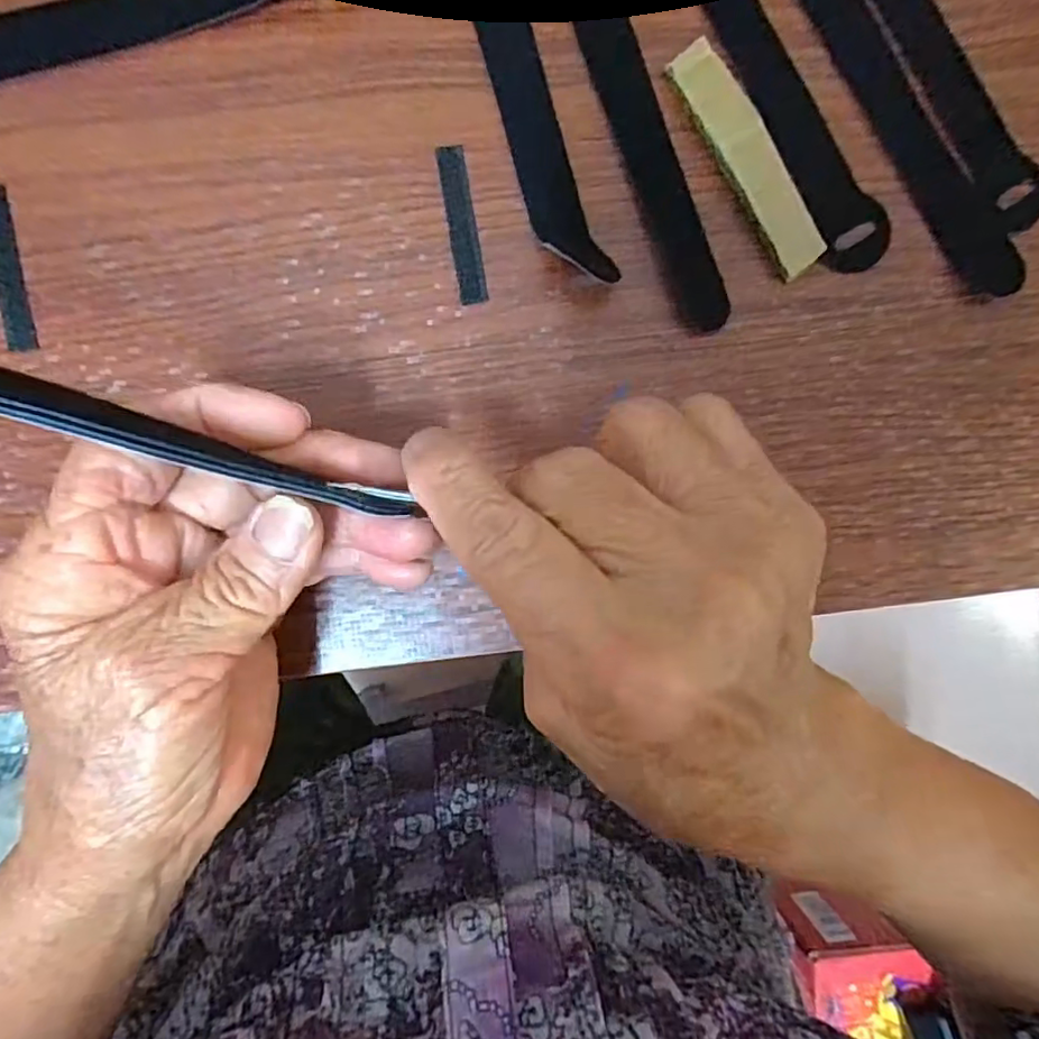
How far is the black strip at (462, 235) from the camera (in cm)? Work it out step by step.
Edges: (449, 146), (475, 305)
Real span ≈ 5.7 cm
Span in the image = √((475 − 449)² + (305 − 146)²) = 161 px
Focal length ≈ 650 px
Depth = focal length × real span ÷ span in the image = 650 × 5.7 ÷ 161 = 23.0 cm
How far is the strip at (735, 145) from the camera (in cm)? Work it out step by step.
Edges: (687, 48), (811, 267)
Real span ≈ 9.0 cm
Span in the image = √((811 − 687)² + (267 − 48)²) = 252 px
Depth = focal length × real span ÷ span in the image = 650 × 9.0 ÷ 252 = 23.2 cm
